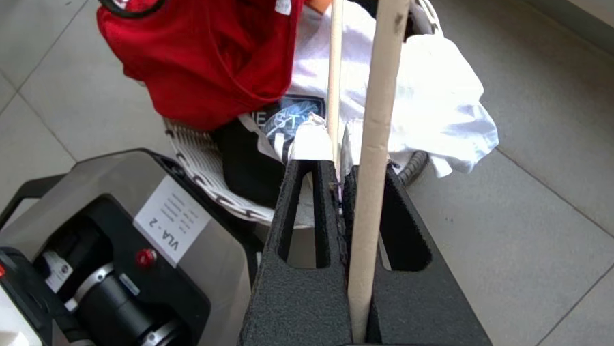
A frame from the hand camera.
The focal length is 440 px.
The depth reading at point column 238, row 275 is 61.0 centimeters.
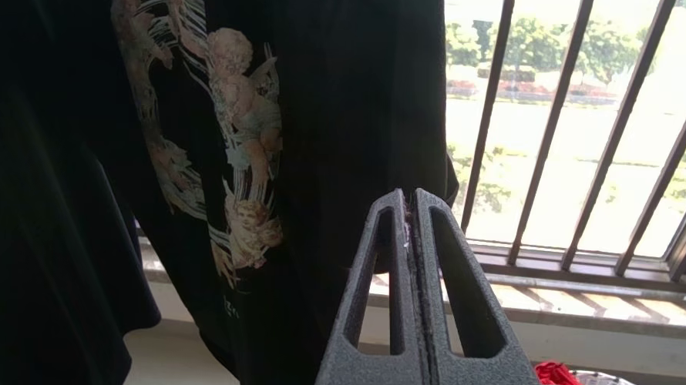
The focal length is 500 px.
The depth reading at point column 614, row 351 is 114.8 centimeters.
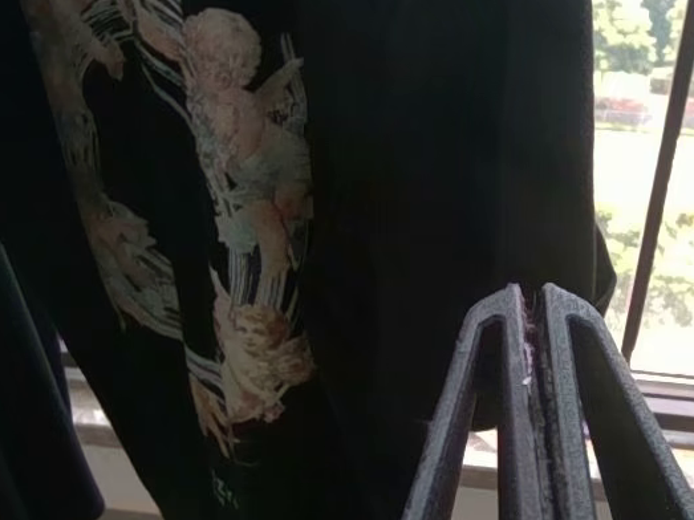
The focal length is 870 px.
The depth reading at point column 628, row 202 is 100.1 centimeters.
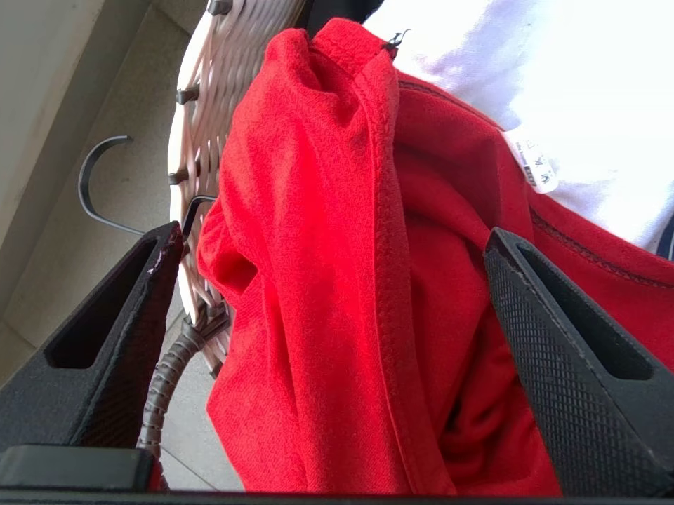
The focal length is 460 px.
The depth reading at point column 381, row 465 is 13.0 centimeters.
